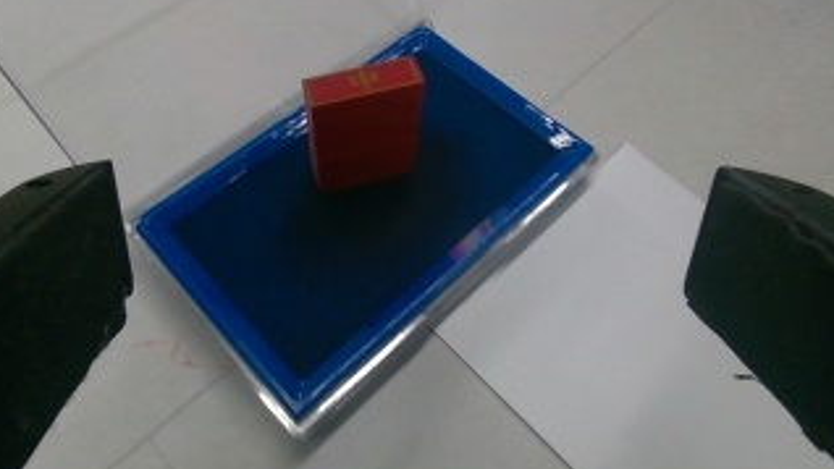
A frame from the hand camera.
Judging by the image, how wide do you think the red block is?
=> 32 mm
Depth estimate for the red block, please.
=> 153 mm
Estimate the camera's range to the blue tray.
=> 173 mm
